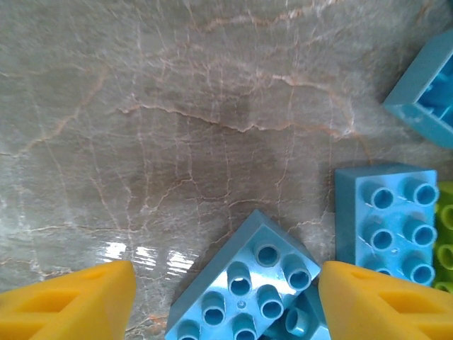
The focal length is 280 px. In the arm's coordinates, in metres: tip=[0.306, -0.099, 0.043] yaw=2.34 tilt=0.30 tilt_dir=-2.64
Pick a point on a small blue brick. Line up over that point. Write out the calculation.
Small blue brick: pixel (386, 234)
Where the gripper would land: (222, 244)
Offset right in the image ~ 0.062 m
Offset up in the image ~ 0.008 m
Image right, in the arm's axes = (cos(yaw), sin(yaw)) = (cos(2.34), sin(2.34)) = (-0.696, 0.718)
Image up, in the arm's axes = (-sin(yaw), cos(yaw)) = (-0.718, -0.696)
Move = offset right * image right + offset up * image up = 0.062 * (-0.696, 0.718) + 0.008 * (-0.718, -0.696) = (-0.049, 0.039) m
Target = tip + move = (0.306, -0.099) + (-0.049, 0.039) = (0.257, -0.060) m
Length of the move = sqrt((-0.049)**2 + 0.039**2) = 0.063 m
Lined up before moving (within 0.02 m)? 0.063 >= 0.02, so no
